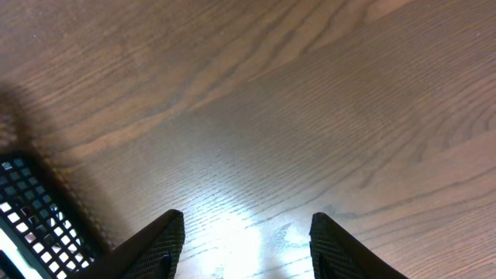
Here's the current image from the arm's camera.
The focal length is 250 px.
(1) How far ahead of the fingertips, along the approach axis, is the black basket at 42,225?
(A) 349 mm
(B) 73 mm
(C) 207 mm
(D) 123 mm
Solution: D
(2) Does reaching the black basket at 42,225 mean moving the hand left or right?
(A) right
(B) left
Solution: B
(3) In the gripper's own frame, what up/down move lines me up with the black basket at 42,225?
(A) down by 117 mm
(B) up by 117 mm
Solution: A
